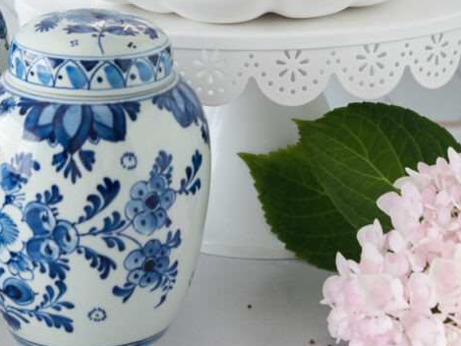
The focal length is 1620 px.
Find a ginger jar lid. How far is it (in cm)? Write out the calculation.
Location: (90, 54)
Endpoints: (10, 49), (171, 56)
Size in the image = sqrt((171 - 10)^2 + (56 - 49)^2) = 161 px
True size: about 8.1 cm
Distance from the camera = focal length * true size / size in the image = 1620 * 8.1 / 161 = 81.5 cm
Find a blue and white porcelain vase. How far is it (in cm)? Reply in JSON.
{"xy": [87, 191], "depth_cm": 79.6}
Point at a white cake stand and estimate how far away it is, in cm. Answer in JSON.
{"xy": [303, 67], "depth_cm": 87.3}
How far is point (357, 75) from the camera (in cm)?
87.9
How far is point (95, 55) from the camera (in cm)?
80.8
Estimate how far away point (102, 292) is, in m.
0.809
